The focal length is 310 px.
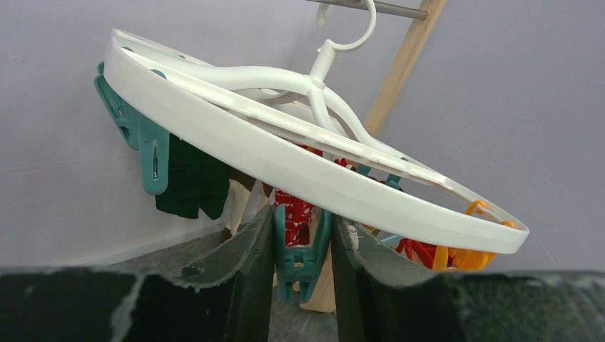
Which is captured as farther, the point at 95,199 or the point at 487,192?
the point at 487,192

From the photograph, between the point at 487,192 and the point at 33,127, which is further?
the point at 487,192

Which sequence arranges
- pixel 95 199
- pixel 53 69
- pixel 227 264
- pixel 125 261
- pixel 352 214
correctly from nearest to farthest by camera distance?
pixel 227 264 < pixel 352 214 < pixel 53 69 < pixel 95 199 < pixel 125 261

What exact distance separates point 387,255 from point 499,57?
66.8 centimetres

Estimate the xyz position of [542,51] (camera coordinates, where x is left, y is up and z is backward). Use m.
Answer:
(-0.418, 0.214, -0.543)

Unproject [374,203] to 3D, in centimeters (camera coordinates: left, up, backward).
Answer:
(-2.5, -1.2, -11.8)

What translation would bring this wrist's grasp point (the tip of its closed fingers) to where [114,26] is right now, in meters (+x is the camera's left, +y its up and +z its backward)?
(0.240, 0.202, -0.233)

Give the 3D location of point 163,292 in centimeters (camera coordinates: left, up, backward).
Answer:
(1.7, -1.4, -3.5)

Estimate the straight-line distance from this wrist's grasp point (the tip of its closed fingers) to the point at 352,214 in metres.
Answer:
0.036

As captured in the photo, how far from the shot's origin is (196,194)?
550mm

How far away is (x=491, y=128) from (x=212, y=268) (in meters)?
0.691

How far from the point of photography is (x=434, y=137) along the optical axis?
28.58 inches

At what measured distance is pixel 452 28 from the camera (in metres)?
0.656

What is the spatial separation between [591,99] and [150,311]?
0.687 metres

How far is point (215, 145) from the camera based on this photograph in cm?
11.2

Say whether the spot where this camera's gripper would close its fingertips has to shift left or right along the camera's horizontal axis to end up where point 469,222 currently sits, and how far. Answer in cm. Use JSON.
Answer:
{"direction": "right", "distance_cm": 8.0}

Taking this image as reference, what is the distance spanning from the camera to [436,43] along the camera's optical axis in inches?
27.09

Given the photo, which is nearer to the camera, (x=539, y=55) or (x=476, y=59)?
(x=539, y=55)

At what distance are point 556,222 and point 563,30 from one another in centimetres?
33.8

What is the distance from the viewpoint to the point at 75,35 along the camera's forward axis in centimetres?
36.6

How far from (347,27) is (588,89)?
0.423 m

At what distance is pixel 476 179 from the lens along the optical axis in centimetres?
66.7

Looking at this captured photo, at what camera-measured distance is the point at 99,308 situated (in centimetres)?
3.2

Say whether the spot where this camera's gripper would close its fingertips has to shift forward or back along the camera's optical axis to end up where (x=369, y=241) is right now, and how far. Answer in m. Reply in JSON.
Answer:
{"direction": "back", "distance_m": 0.053}

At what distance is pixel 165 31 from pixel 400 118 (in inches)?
22.51

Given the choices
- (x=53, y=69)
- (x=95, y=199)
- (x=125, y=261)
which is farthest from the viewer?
(x=125, y=261)

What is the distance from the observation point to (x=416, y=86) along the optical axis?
74.3 cm
